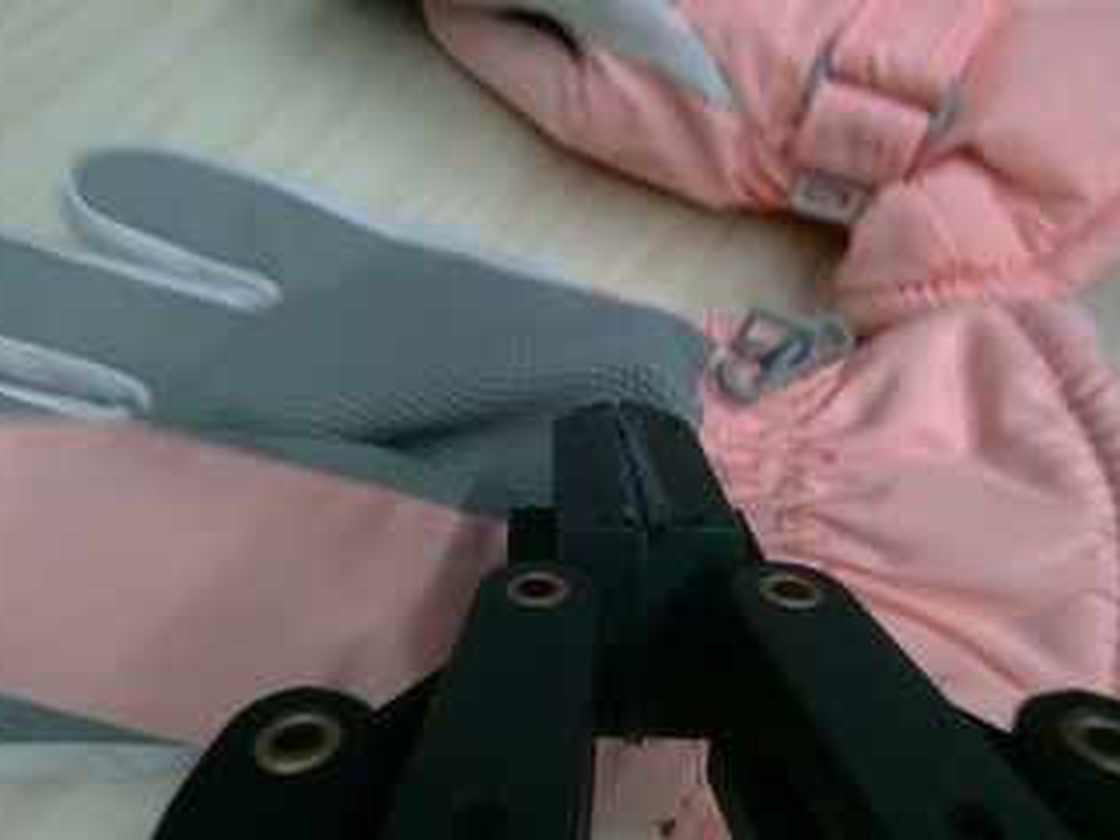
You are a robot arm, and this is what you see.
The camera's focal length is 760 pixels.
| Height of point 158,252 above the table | 0.0 inches |
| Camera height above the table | 5.5 inches |
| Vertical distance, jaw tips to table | 1.3 inches |
